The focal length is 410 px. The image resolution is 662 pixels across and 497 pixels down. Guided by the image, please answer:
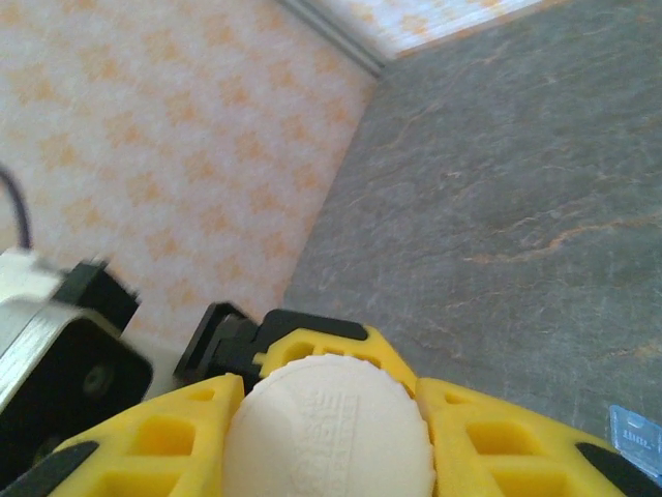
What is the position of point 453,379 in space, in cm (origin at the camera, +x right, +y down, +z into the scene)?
(11.5, 13.1, 39.2)

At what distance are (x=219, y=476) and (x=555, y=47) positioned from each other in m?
0.528

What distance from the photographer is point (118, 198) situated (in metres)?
0.632

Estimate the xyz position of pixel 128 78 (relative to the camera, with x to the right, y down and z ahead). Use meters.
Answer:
(-0.314, -0.254, 0.609)

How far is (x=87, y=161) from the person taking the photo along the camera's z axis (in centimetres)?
60.2

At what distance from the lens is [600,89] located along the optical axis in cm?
38.1

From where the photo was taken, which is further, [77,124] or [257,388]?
[77,124]

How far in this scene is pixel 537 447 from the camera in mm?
65

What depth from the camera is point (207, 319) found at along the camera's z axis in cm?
17.0

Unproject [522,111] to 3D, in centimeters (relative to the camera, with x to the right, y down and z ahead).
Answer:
(20.9, -14.9, 44.7)

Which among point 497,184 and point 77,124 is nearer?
point 497,184

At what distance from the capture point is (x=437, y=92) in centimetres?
59.0

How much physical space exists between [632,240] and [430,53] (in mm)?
457

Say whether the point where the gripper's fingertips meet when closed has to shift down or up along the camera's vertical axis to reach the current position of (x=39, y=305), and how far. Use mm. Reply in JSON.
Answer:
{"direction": "up", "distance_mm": 20}

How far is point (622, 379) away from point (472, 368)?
0.124m

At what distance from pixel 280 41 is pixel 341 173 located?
0.253 m

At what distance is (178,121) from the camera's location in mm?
654

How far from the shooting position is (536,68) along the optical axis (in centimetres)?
45.3

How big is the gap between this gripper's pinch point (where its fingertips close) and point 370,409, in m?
0.019

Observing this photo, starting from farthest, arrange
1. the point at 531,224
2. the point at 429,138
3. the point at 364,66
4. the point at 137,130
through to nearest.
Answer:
1. the point at 364,66
2. the point at 137,130
3. the point at 429,138
4. the point at 531,224

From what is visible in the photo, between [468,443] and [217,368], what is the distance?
10.7 cm

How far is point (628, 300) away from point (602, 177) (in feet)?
0.369

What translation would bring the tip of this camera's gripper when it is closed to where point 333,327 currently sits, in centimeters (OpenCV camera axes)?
(-0.1, -0.6, 5.0)

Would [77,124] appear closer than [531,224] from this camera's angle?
No

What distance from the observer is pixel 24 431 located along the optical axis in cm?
8.9

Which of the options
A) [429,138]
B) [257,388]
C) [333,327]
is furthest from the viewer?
[429,138]

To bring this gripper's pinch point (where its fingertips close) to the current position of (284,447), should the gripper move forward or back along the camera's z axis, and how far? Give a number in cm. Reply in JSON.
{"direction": "back", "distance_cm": 2.1}
